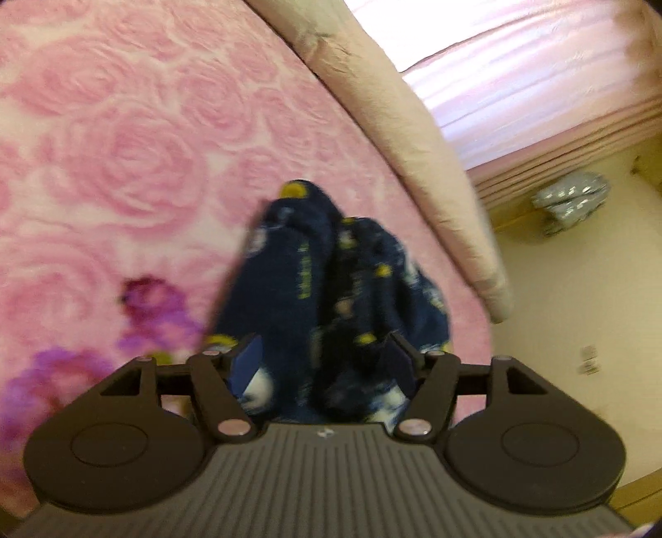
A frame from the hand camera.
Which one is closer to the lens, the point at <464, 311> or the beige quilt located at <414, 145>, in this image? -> The beige quilt located at <414, 145>.
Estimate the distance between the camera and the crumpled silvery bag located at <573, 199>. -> Approximately 138.2 cm.
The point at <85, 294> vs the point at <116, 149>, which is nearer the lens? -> The point at <85, 294>.
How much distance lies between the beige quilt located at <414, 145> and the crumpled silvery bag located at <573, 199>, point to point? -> Approximately 149.3 cm.
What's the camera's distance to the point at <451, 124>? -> Approximately 151.8 cm.
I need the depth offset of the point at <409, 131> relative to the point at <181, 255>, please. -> Approximately 44.0 cm.
